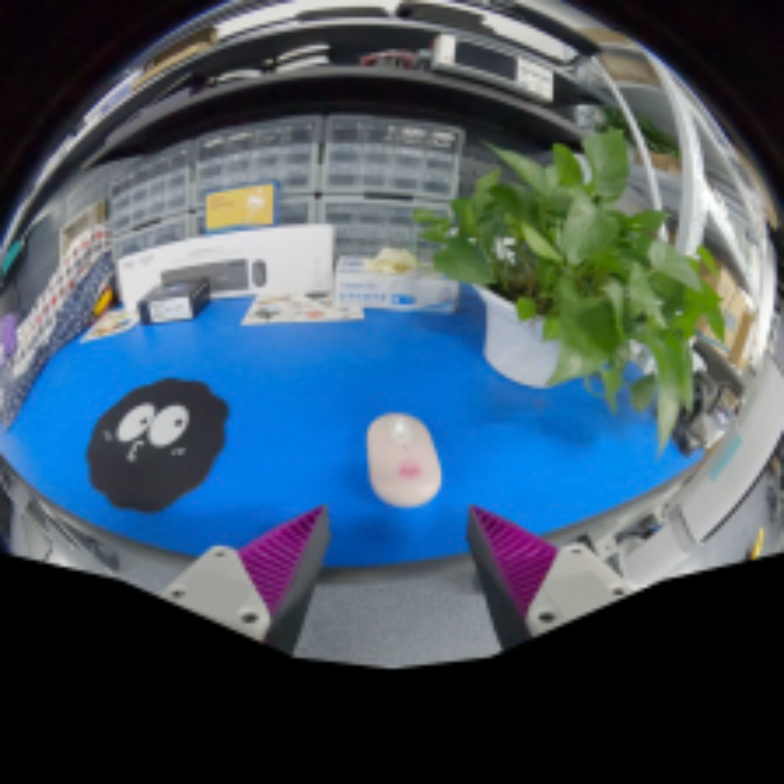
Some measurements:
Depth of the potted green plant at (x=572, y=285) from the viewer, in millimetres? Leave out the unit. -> 205
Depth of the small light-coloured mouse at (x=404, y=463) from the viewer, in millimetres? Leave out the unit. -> 237
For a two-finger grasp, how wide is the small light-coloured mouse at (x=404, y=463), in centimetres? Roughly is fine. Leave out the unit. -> 5
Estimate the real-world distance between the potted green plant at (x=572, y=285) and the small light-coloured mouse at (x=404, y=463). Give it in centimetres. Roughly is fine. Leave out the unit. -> 20
